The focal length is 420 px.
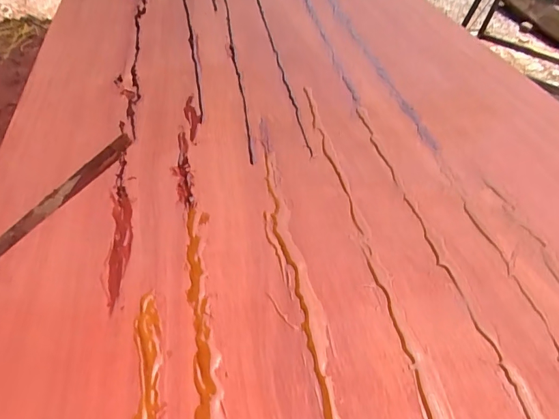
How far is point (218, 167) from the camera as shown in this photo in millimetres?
518

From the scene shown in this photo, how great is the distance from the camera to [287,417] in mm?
312

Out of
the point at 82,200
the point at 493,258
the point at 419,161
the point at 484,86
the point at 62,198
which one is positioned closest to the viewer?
the point at 62,198

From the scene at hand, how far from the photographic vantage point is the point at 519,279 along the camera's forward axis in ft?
1.31

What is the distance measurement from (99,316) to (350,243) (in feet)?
0.81

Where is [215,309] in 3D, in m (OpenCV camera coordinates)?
(-0.057, 0.090, 0.373)

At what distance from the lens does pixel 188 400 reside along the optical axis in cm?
31.9

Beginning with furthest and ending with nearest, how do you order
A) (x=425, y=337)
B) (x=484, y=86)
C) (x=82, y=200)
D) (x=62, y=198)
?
1. (x=484, y=86)
2. (x=82, y=200)
3. (x=425, y=337)
4. (x=62, y=198)

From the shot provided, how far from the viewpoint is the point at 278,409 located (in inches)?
12.42

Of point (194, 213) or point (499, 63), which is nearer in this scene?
point (194, 213)

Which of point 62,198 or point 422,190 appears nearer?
point 62,198

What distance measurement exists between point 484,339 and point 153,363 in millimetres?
278

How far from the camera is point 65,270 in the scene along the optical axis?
1.293 ft

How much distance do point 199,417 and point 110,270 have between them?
0.551 ft

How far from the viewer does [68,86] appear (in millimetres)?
643

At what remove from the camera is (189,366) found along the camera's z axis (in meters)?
0.34

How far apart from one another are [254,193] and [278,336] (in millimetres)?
177

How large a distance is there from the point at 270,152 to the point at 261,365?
288 millimetres

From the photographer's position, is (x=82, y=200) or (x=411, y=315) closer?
(x=411, y=315)

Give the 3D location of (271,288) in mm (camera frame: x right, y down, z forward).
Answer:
(-8, 72, 382)

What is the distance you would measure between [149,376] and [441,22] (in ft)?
2.47

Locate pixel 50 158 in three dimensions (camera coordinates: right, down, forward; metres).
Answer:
(-0.278, -0.062, 0.505)

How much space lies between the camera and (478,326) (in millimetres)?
365
